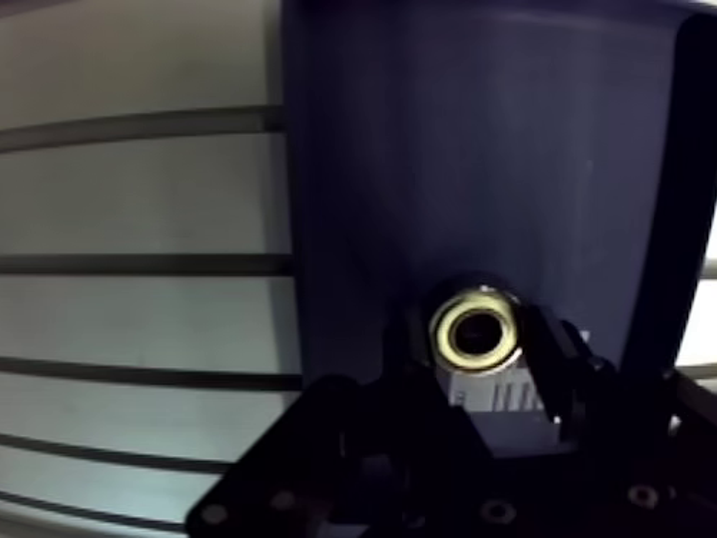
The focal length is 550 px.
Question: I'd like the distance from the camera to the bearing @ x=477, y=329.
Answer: 17.9 cm

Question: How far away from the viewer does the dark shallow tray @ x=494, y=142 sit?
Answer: 15.9 cm

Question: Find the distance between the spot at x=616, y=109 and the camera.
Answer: 15.2 cm

